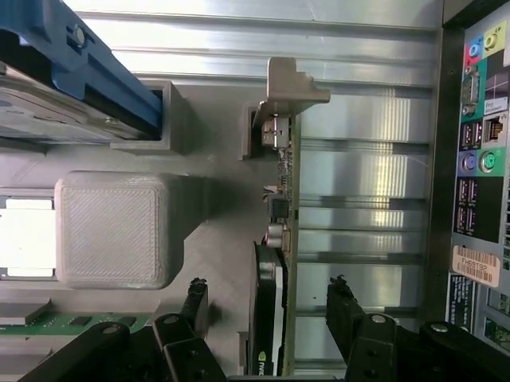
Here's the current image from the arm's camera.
left or right: which way does the pale orange sticker go to reach the gpu?
a: left b: right
Answer: a
Where is the gpu vertically in the frame compared to the pale orange sticker, up or down?
a: up b: down
Answer: b
Is the pale orange sticker narrower than 30 millimeters or not?
a: No b: Yes
Answer: b
